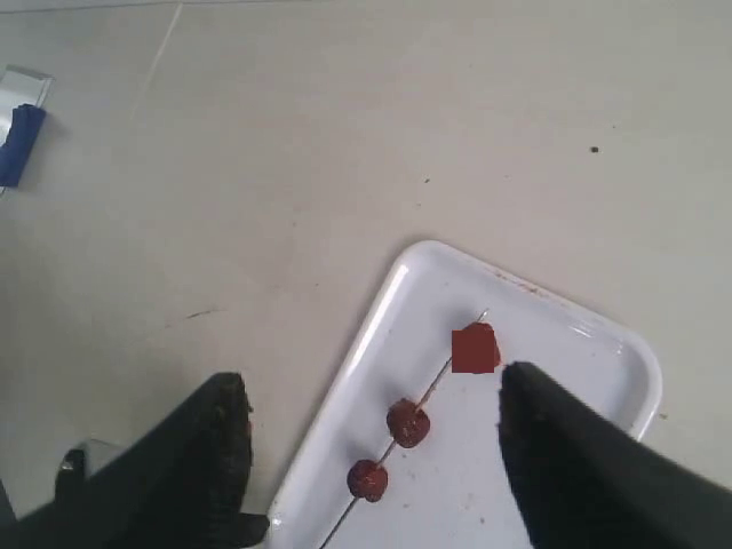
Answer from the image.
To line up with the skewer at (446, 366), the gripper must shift right.
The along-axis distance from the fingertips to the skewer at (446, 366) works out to 21.9cm.
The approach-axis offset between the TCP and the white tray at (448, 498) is 16.8cm.
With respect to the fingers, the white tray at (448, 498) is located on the right.
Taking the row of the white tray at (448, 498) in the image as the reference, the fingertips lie above it.
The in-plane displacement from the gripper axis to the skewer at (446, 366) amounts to 5.5cm to the right and 12.6cm down.
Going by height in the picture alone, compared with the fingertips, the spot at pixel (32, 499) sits lower.
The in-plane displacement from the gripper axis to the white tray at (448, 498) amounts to 5.2cm to the right and 18.6cm down.
